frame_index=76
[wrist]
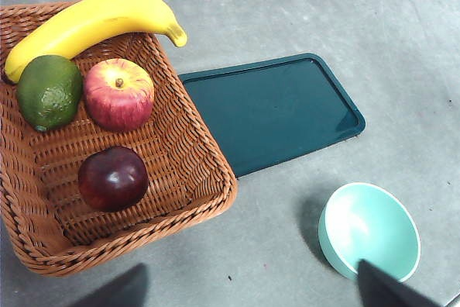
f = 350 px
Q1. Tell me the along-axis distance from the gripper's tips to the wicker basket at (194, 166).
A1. 26.0 cm

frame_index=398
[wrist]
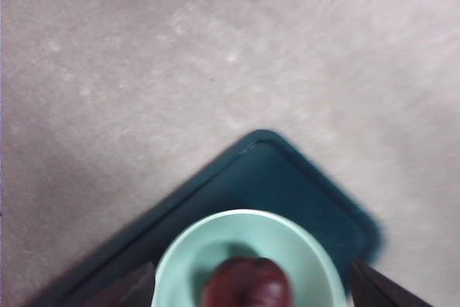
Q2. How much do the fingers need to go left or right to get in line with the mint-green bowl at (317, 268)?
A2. 4.5 cm to the right

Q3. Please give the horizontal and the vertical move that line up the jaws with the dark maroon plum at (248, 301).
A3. 0.5 cm to the left, then 7.8 cm down

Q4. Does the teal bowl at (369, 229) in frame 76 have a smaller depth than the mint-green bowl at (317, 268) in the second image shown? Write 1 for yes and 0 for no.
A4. 0

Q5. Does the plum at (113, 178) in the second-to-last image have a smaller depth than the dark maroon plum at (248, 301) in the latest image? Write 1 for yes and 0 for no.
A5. 0

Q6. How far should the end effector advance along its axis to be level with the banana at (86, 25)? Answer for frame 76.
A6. 30.3 cm

